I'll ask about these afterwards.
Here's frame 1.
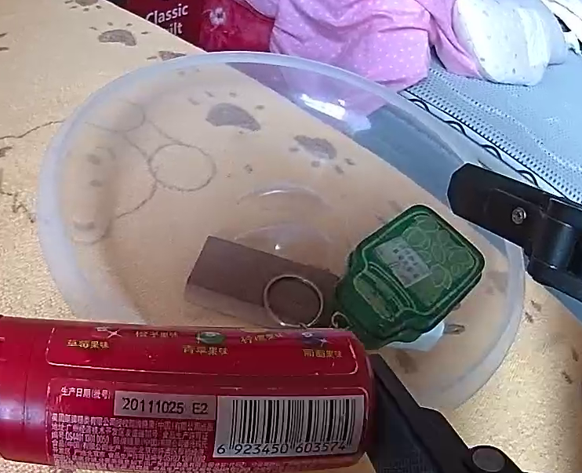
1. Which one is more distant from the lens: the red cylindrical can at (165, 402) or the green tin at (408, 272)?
The green tin is the farther one.
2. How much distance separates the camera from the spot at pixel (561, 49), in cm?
The camera is 138 cm from the spot at pixel (561, 49).
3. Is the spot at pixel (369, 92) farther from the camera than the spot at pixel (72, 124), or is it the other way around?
The spot at pixel (369, 92) is further.
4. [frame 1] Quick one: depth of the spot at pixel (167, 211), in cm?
That's 23 cm.
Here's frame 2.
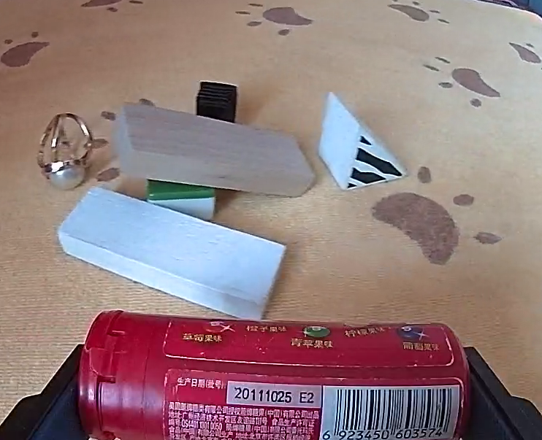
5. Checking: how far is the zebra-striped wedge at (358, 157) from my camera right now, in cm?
That's 21 cm.
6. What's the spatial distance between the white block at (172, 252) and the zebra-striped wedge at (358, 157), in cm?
Looks like 10 cm.
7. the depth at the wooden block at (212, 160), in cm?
Approximately 18 cm.
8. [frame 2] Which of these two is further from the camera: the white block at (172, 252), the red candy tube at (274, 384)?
The white block sits farther back.
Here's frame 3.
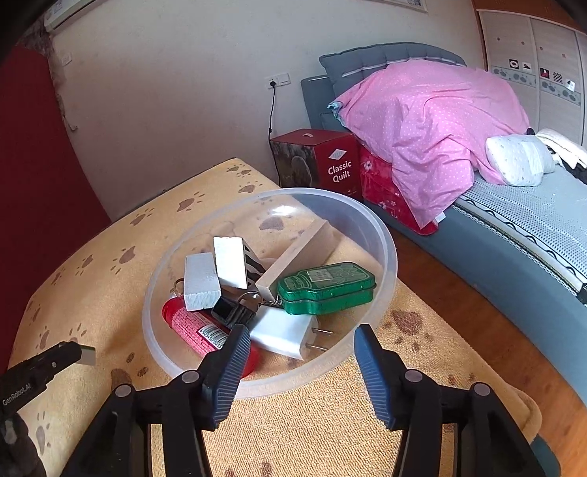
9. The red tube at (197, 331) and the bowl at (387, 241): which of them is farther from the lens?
The bowl, by depth.
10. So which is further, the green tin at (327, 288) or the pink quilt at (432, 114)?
The pink quilt, by depth.
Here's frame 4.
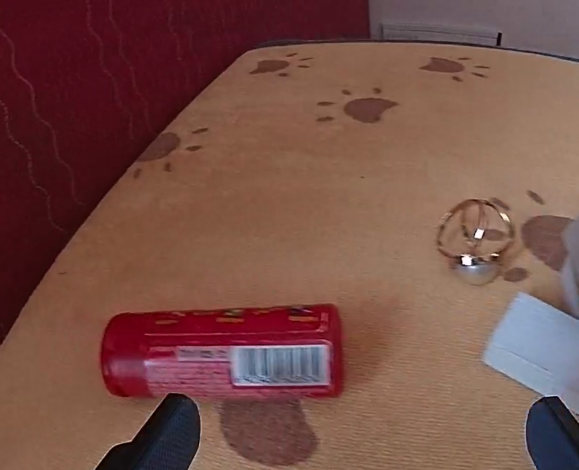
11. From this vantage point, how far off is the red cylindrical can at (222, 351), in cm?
14 cm.
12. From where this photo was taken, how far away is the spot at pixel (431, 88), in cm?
About 33 cm from the camera.
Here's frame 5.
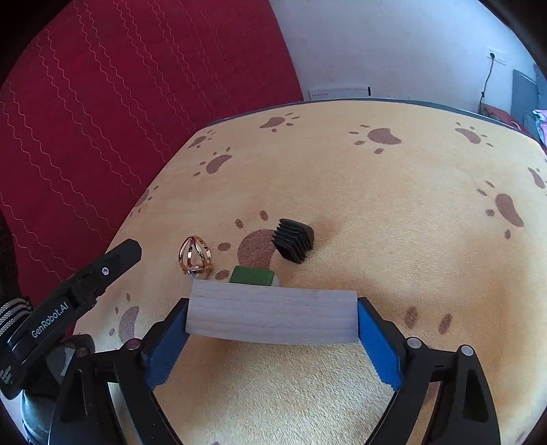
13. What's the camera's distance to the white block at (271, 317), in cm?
Its depth is about 10 cm.
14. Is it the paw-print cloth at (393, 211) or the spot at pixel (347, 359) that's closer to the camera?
The nearer one is the spot at pixel (347, 359).
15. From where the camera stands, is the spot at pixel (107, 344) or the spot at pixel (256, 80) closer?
The spot at pixel (107, 344), by the look of it.
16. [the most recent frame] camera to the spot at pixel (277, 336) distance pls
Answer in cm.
10 cm or so.
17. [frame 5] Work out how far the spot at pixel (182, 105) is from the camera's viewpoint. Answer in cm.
The spot at pixel (182, 105) sits about 38 cm away.
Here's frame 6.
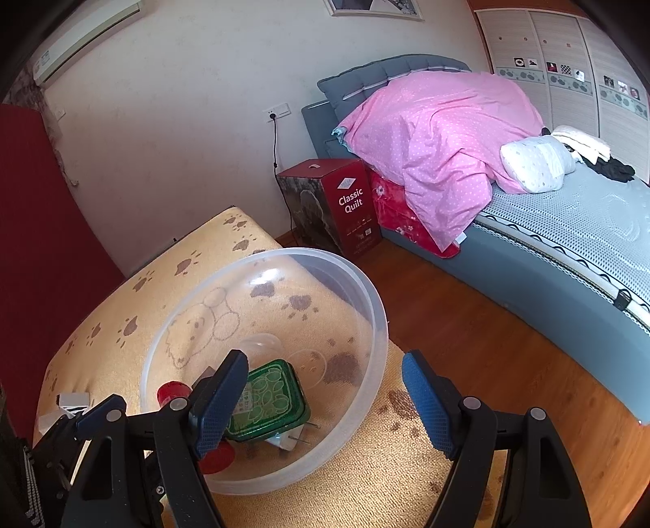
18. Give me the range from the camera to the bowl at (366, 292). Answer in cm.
Its depth is about 18 cm.
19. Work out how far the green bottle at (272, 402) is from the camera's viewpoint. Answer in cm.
13 cm from the camera.
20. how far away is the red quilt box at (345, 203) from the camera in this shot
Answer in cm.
Its depth is about 121 cm.
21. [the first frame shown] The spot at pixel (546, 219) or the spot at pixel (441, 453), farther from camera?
The spot at pixel (546, 219) is further.
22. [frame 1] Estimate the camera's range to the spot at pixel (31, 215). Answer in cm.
The spot at pixel (31, 215) sits about 20 cm away.
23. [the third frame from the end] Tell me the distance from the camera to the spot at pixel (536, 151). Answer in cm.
I'd say 25 cm.
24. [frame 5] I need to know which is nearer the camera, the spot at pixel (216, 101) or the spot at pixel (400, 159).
The spot at pixel (400, 159).
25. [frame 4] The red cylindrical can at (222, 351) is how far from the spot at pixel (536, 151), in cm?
23 cm or so.
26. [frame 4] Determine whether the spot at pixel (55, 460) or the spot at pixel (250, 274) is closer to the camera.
That would be the spot at pixel (55, 460).
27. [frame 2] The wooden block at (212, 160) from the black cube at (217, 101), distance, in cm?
Just about 6 cm.
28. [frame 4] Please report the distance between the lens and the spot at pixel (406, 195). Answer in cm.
Depth: 23 cm.
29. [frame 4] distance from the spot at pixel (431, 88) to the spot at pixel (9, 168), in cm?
They're about 31 cm apart.
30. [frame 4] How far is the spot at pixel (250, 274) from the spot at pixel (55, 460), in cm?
That's roughly 12 cm.
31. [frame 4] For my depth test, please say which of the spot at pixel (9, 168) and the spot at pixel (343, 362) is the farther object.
Looks like the spot at pixel (9, 168).
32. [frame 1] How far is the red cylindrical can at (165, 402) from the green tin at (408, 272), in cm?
roughly 11 cm
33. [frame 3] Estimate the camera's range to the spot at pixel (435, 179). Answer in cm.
86 cm or so.
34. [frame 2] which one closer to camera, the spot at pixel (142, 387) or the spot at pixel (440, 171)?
That's the spot at pixel (142, 387).
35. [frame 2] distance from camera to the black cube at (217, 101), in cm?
I'd estimate 22 cm.
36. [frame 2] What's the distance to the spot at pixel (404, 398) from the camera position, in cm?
Estimated at 9 cm.
